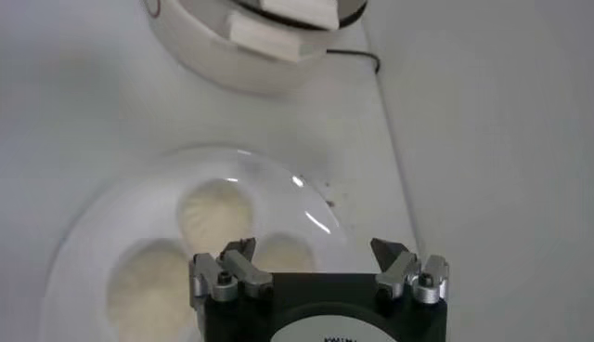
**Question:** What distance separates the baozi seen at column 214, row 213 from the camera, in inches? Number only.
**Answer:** 13.9

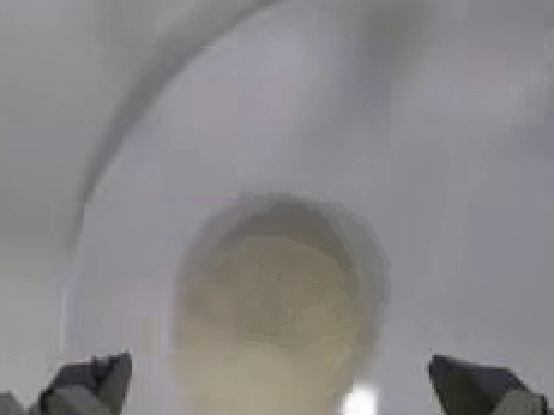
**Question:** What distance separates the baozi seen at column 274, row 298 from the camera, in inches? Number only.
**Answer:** 13.4

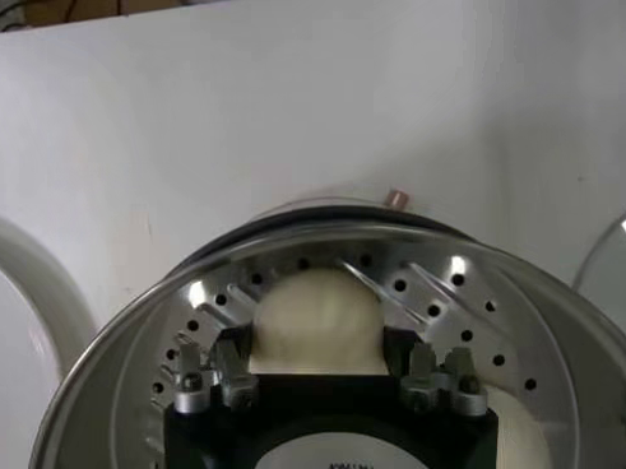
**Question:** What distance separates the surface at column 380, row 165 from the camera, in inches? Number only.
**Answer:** 14.9

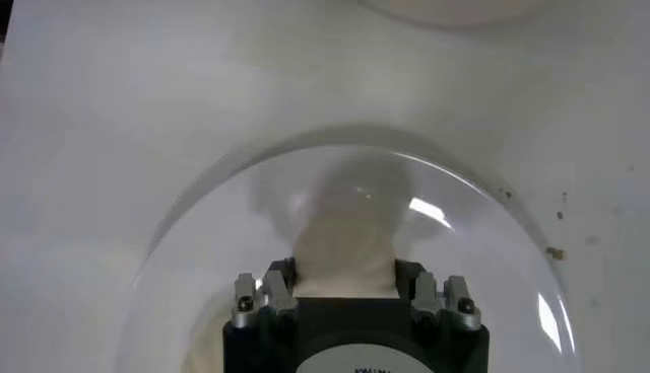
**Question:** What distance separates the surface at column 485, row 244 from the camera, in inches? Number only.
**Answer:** 9.6

